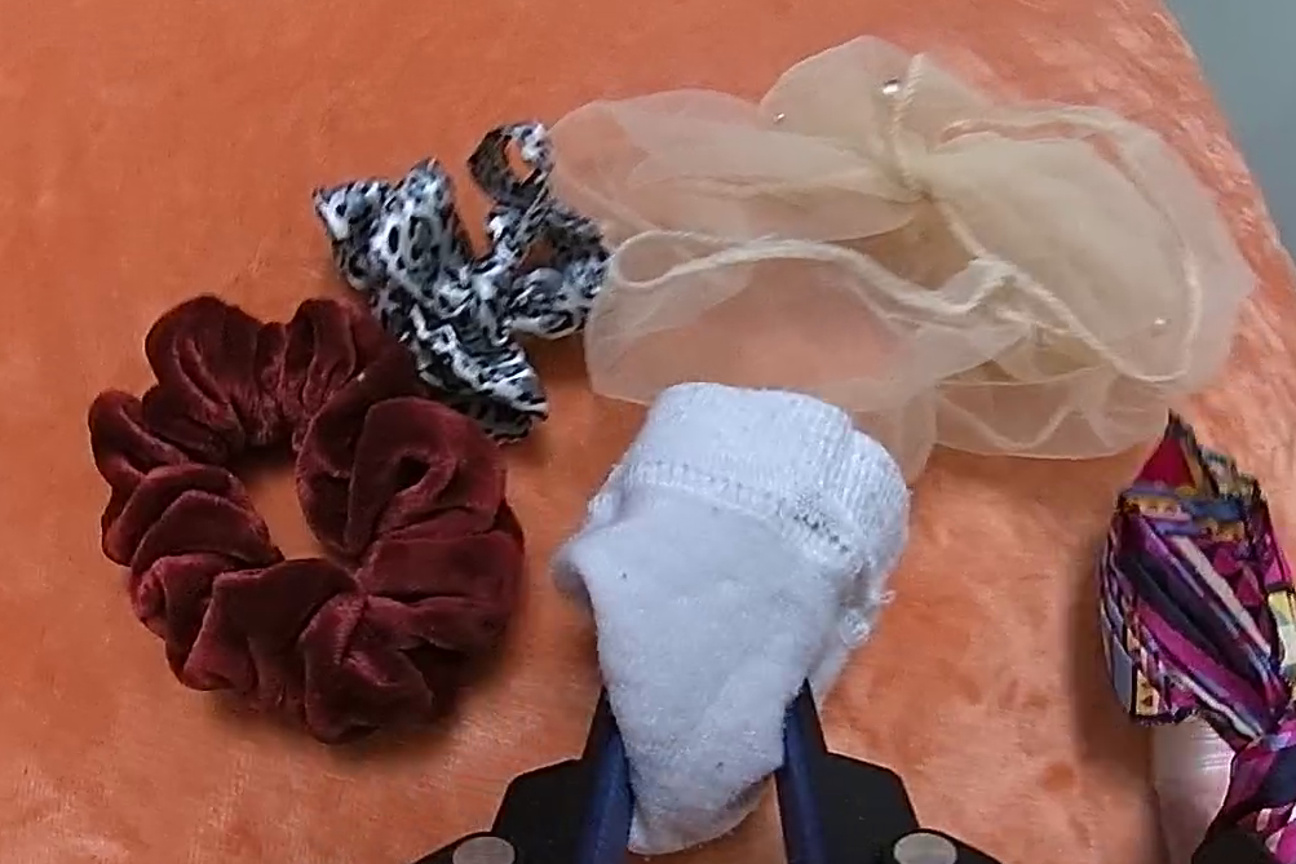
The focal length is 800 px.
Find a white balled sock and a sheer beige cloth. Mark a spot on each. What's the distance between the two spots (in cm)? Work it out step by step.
White balled sock: at (738, 548), depth ≈ 10.9 cm
Sheer beige cloth: at (881, 239), depth ≈ 16.5 cm
Gap in the image plane ≈ 7.2 cm
Depth gap = 16.5 - 10.9 = 5.6 cm
Distance = √(gap in the image plane² + depth gap²) = √(7.2² + 5.6²) = 9.1 cm
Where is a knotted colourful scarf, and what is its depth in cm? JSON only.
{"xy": [1198, 583], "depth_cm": 14.9}
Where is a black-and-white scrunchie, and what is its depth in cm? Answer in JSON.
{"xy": [458, 309], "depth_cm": 14.5}
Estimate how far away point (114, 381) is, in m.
0.134
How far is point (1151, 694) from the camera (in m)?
0.153
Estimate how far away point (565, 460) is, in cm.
15.9
